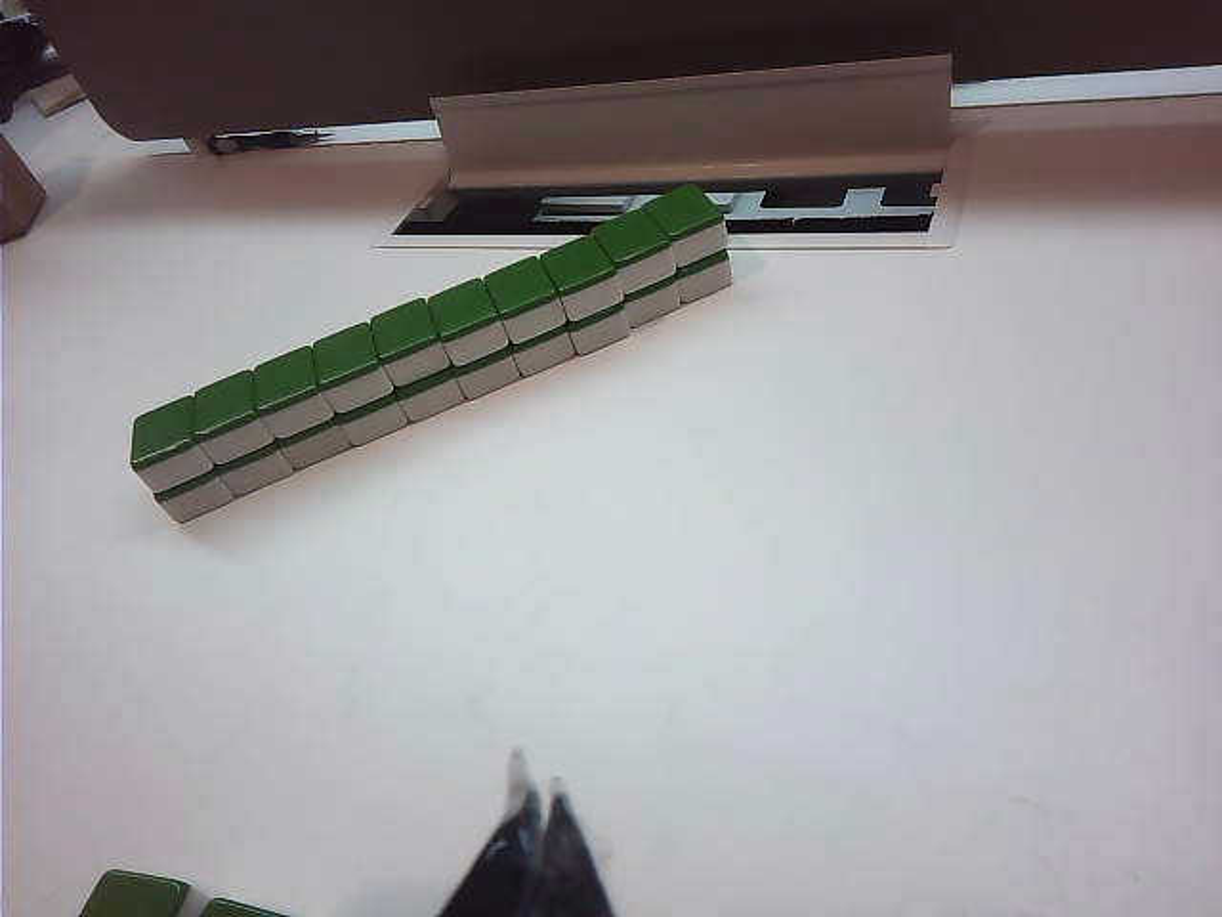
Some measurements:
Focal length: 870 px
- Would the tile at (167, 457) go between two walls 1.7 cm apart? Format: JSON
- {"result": false}
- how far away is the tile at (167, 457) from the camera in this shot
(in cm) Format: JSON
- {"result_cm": 43.7}
